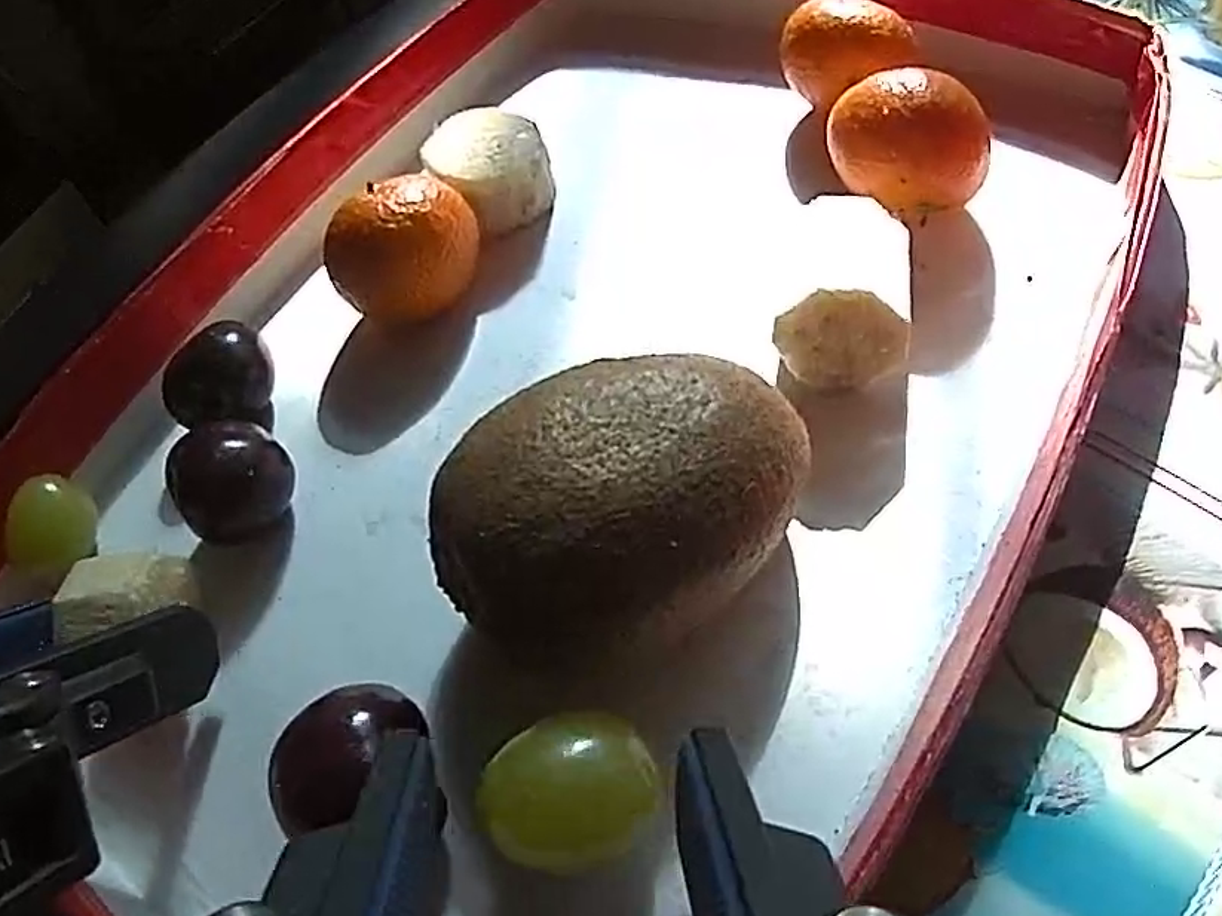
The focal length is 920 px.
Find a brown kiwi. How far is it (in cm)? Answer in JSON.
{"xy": [621, 487], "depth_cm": 12.8}
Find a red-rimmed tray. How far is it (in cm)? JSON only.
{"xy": [1141, 175], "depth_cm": 14.4}
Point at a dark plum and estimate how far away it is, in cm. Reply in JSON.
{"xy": [339, 756], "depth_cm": 13.1}
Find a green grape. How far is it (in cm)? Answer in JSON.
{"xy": [569, 793], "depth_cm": 11.2}
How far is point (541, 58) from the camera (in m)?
0.266
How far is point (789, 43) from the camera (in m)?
0.199
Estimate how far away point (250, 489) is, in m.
0.176
